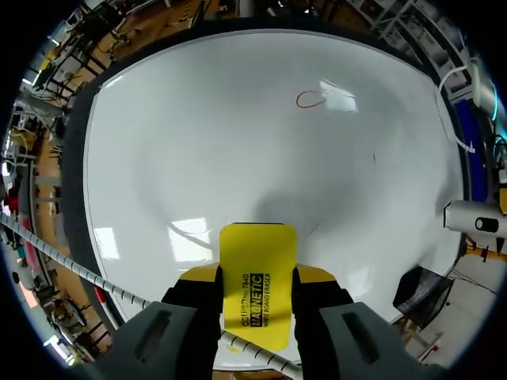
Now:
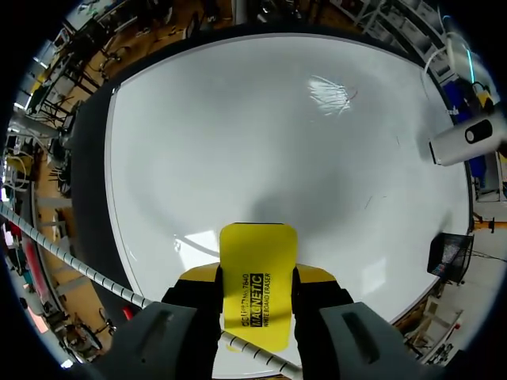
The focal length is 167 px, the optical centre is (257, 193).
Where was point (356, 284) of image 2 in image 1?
hidden
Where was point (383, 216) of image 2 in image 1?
[332, 246]
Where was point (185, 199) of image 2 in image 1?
[133, 201]
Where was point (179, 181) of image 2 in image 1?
[130, 185]
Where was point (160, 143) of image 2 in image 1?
[120, 149]
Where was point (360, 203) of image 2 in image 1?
[302, 228]
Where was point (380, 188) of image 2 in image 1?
[334, 215]
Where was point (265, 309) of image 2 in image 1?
moved
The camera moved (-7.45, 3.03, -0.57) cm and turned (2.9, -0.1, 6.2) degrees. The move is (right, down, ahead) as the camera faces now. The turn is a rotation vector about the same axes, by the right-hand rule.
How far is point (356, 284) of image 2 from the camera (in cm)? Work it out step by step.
In image 1: hidden, so can't triangulate
Depth ≈ 17.3 cm
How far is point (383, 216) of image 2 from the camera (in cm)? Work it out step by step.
In image 1: (332, 246)
Lens distortion: too large to triangulate
Depth ≈ 17.9 cm
